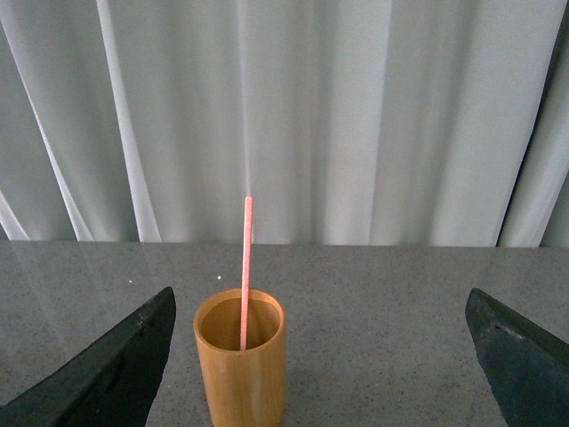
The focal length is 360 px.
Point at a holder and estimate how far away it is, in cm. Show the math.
Pixel: (239, 365)
Endpoints: (200, 358), (286, 357)
Apparent span = √((286 - 200)² + (358 - 357)²) = 86 px
Actual span ≈ 7.5 cm
Depth = focal length × actual span / apparent span = 360 × 7.5 / 86 = 31.4 cm
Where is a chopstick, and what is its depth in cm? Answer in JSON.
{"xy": [245, 266], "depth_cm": 33.7}
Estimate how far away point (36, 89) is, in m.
0.501
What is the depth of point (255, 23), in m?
0.456
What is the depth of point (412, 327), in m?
0.467
